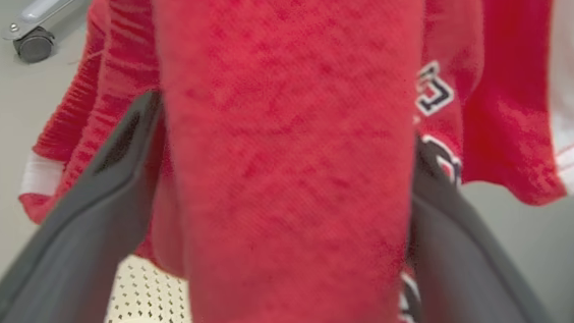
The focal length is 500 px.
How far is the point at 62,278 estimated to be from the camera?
0.065m

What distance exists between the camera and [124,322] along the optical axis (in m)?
0.539

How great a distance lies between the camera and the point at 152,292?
1.658 ft

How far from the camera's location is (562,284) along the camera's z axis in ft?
2.015

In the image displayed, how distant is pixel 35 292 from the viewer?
63mm

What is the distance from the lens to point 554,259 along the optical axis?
0.636 metres

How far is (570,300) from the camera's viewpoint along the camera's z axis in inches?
23.79

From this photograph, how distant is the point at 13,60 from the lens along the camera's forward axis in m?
0.818

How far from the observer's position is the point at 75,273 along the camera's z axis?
6.7 cm
